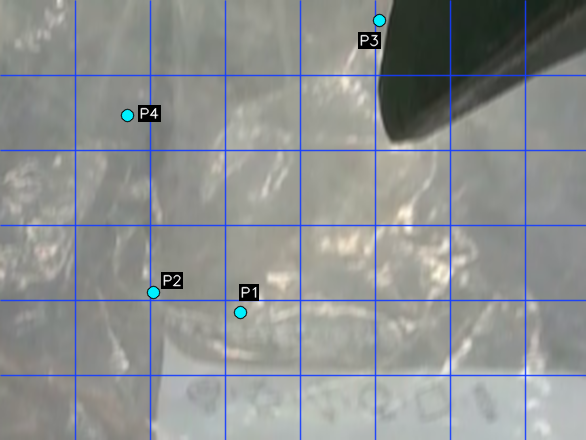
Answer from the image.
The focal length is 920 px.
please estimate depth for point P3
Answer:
311 millimeters.
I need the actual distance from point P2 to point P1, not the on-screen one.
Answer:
28 millimeters.
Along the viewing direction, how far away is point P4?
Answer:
289 millimeters.
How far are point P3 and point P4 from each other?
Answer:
89 millimeters.
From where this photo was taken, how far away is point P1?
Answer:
288 millimeters.
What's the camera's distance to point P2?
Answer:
283 millimeters.
